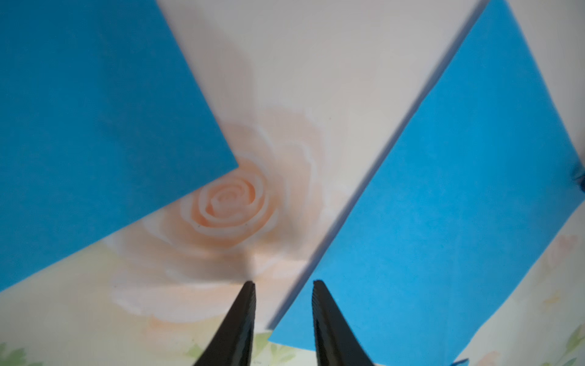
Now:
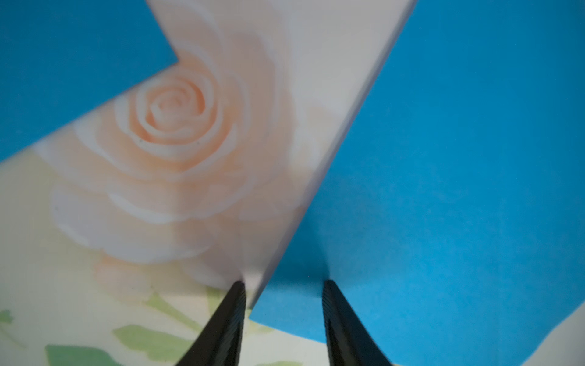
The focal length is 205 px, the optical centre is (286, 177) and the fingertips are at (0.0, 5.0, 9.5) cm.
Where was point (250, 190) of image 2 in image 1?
[283, 255]
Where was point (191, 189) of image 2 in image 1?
[236, 259]
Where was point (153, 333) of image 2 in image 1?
out of view
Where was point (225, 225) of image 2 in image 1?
[261, 283]
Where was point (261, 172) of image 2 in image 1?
[293, 241]
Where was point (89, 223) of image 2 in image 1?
[144, 295]
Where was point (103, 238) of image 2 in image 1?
[155, 306]
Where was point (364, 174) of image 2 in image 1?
[364, 233]
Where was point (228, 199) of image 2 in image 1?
[265, 263]
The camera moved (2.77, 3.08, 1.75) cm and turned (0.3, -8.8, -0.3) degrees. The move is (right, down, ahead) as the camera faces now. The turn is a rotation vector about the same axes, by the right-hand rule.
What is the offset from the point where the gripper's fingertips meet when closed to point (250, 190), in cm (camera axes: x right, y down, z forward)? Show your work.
Match in image 1: (283, 255)
Lens distortion: small
Corrected for the turn = (283, 255) rotated by (-0.3, 8.8, 0.3) degrees = (314, 257)
Parallax in y = 257 − 190 = 67 px
Pixels from centre = 257 − 177 = 80 px
Depth = (focal length × move down − pixels from centre × move ahead) / parallax = (205 × 3.08 − 80 × 1.75) / 67 = (631.4 − 140) / 67 = 491.4 / 67 = 7.3 cm
Right of the camera = (x − centre x) × depth / focal length = (250 − 286) × 7.3 / 205 = -1.3 cm
Down from the camera = (y − centre y) × depth / focal length = (190 − 177) × 7.3 / 205 = 0.5 cm
Offset = (right, down, depth) − fingertips = (-1.3, 0.5, 7.3) − (0.0, 5.0, 9.5) = (-1.3, -4.5, -2.2) cm
Between the fingers? no
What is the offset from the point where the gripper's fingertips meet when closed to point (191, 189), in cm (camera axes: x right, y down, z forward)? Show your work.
Match in image 1: (236, 259)
Lens distortion: small
Corrected for the turn = (236, 259) rotated by (-0.3, 8.8, 0.3) degrees = (268, 258)
Parallax in x = 268 − 191 = 77 px
Pixels from centre = 268 − 286 = -18 px
Depth = (focal length × move right − pixels from centre × move ahead) / parallax = (205 × 2.77 − (-18) × 1.75) / 77 = (567.85 − (-31.5)) / 77 = 599.35 / 77 = 7.8 cm
Right of the camera = (x − centre x) × depth / focal length = (191 − 286) × 7.8 / 205 = -3.6 cm
Down from the camera = (y − centre y) × depth / focal length = (189 − 177) × 7.8 / 205 = 0.5 cm
Offset = (right, down, depth) − fingertips = (-3.6, 0.5, 7.8) − (0.0, 5.0, 9.5) = (-3.6, -4.5, -1.7) cm
Between the fingers? no
